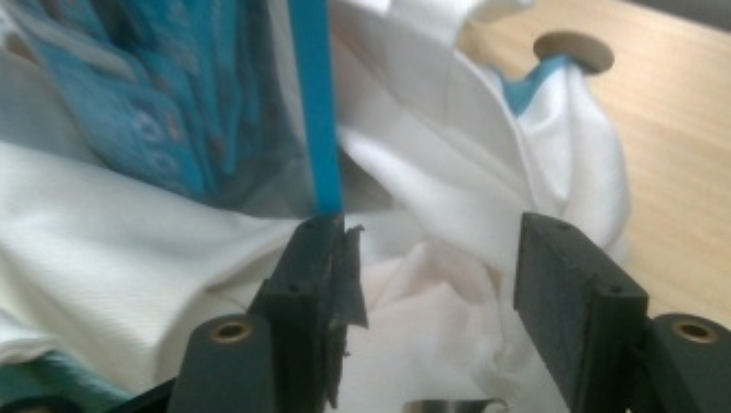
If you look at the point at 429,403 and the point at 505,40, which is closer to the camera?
the point at 429,403

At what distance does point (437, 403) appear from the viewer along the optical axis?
16.4cm

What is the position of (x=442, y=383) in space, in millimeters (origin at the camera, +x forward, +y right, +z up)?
(167, 27, -63)

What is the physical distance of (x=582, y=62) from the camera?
313mm

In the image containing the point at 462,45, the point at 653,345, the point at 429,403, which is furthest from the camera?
the point at 462,45

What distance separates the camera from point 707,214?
225 mm

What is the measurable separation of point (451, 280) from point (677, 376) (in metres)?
0.127

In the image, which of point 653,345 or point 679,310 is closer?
point 653,345

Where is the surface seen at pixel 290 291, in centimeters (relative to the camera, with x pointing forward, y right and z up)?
(7.3, -1.1, -1.3)

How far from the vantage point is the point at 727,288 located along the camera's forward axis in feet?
0.653

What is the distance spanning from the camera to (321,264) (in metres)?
0.081

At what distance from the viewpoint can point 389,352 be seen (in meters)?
0.173

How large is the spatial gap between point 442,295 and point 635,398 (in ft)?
0.378

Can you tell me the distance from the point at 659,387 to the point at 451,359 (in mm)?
115

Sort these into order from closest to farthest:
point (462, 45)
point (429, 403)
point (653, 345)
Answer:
point (653, 345) → point (429, 403) → point (462, 45)

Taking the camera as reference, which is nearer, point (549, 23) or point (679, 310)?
point (679, 310)

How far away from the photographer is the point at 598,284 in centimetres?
7.1

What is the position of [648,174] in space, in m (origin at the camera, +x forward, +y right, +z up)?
(0.243, 0.149, 0.017)

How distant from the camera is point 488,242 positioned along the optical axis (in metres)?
0.163

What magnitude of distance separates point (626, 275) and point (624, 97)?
252 millimetres

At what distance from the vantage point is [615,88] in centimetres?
28.8

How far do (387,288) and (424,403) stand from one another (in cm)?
4.4

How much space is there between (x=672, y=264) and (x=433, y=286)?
115mm
